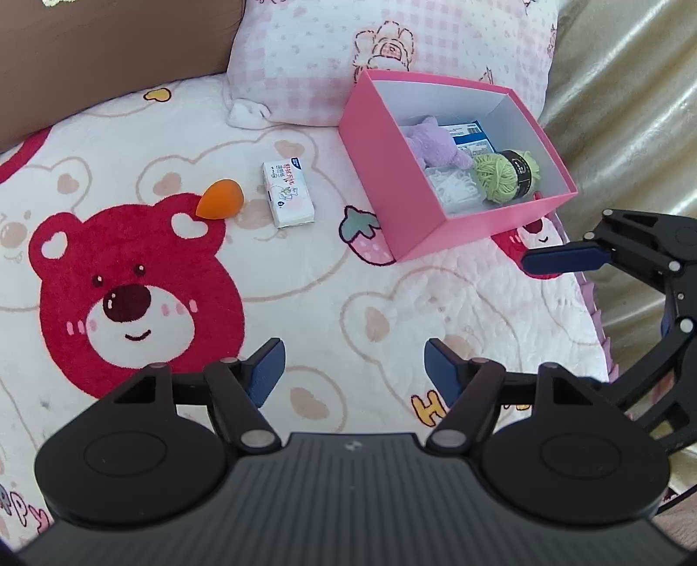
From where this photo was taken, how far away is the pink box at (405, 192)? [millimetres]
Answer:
About 318 millimetres from the camera.
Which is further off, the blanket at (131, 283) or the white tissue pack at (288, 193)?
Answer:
It would be the white tissue pack.
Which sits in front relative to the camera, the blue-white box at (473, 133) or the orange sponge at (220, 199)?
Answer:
The orange sponge is closer.
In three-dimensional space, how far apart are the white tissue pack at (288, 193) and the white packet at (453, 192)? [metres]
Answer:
roughly 0.214 metres
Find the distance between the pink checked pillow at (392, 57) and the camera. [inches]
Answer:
That's 14.7 inches.
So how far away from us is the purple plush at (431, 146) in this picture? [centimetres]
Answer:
I'd say 39.9 centimetres.
